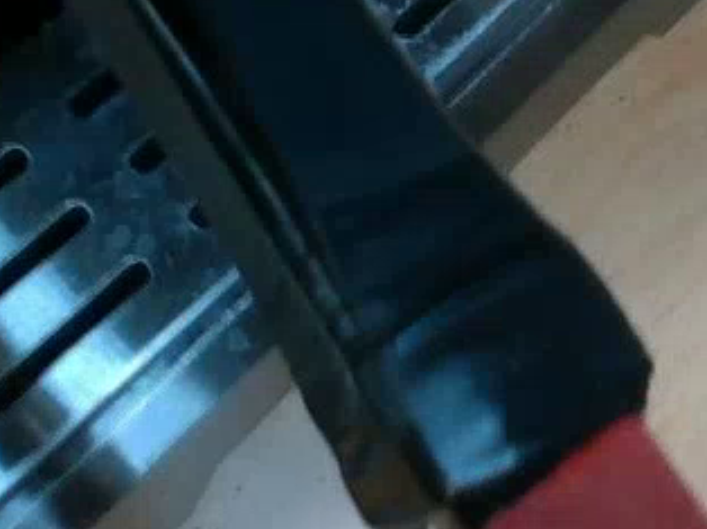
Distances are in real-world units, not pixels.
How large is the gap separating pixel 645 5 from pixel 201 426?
0.157 metres

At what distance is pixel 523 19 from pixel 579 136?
6.4 centimetres

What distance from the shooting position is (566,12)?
0.301 meters

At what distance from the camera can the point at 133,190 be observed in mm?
262

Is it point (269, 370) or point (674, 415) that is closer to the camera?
point (269, 370)

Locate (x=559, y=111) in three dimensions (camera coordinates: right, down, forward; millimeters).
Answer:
(51, -38, 341)

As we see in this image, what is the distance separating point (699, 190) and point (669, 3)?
47 millimetres

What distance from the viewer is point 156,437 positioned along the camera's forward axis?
0.256 meters

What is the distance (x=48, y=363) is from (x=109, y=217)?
0.099 ft

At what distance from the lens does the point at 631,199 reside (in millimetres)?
345

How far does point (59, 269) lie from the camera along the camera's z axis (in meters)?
0.255

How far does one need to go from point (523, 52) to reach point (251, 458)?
106 mm

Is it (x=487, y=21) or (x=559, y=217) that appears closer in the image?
(x=487, y=21)

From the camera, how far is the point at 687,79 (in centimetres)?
36.1

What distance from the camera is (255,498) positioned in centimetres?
30.1

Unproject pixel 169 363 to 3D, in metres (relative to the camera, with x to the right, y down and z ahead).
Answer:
(-0.034, 0.019, 0.256)

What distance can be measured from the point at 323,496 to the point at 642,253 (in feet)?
0.339

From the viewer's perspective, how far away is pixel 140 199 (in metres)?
0.262

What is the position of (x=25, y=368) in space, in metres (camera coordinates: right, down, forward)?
(-0.059, 0.019, 0.248)

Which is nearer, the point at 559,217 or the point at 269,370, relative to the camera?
the point at 269,370

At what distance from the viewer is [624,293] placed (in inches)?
13.24
